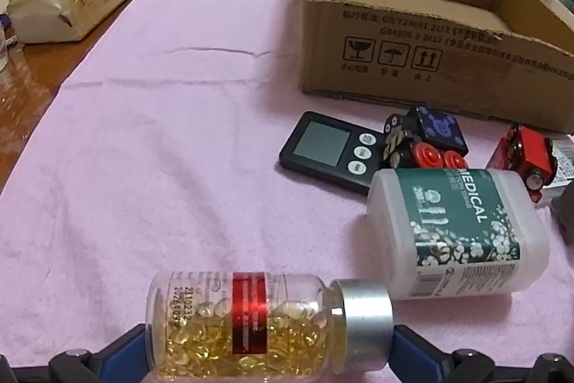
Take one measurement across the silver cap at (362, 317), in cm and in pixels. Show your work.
Real size ≈ 3.3 cm
Opposite edges: (362, 371), (363, 280)
Apparent size = √((363 − 362)² + (371 − 280)²) = 91 px
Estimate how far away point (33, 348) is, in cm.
16.7
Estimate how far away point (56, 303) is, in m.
0.182
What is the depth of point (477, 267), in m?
0.158
